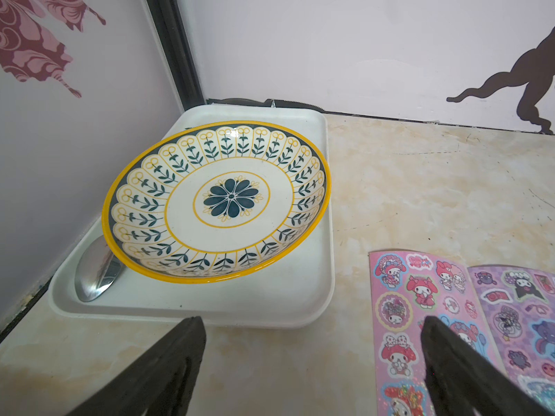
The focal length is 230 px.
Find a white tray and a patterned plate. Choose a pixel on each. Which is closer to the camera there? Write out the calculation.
White tray: pixel (296, 288), depth: about 18.2 cm
Patterned plate: pixel (216, 201), depth: about 23.5 cm
Comparison: 18.2 < 23.5
Closer to the camera: white tray
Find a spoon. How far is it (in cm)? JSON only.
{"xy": [95, 269], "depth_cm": 18.2}
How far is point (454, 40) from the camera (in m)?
0.355
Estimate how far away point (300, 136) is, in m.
0.270
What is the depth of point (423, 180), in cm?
28.6
